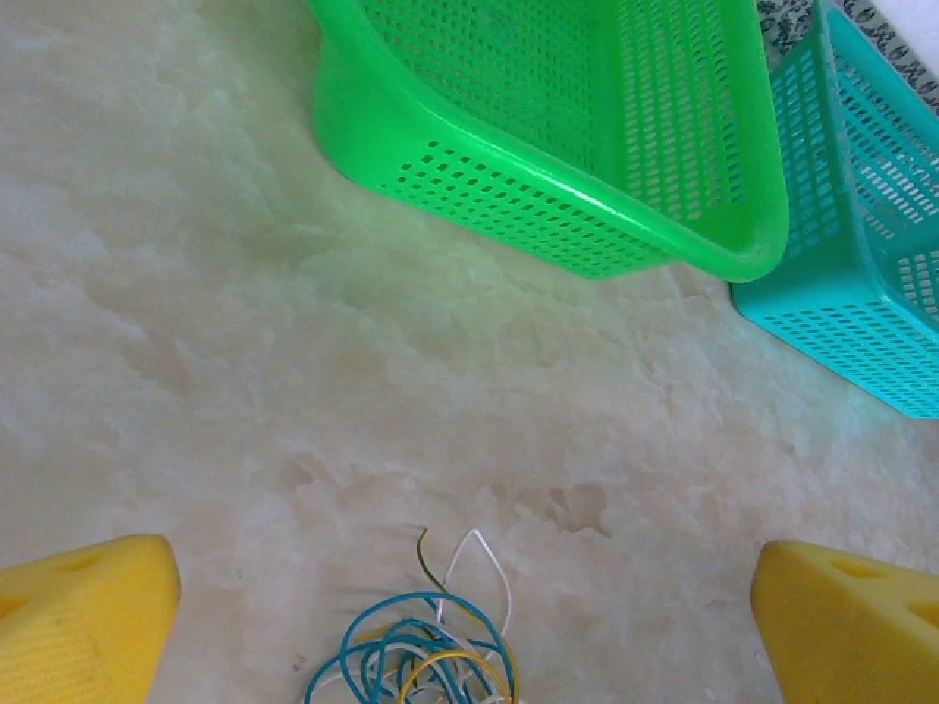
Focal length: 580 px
> Please state the horizontal and vertical adjustment that aligns the gripper's axis with the green basket at [594, 135]. [inches] Reply in plain English.
It needs 3.4 inches right and 1.4 inches up.
> is the teal basket at [848, 297] on the gripper's right side
Write 1 for yes and 0 for no.
1
> Looking down the gripper's axis, how far ahead of the tips is the teal basket at [848, 297]? [inches] Reply in plain English.
I'd say 10.6 inches.
> From the fingertips, how far forward (along the gripper axis) is the green basket at [594, 135]? [inches] Reply in plain English.
Around 13.6 inches forward.
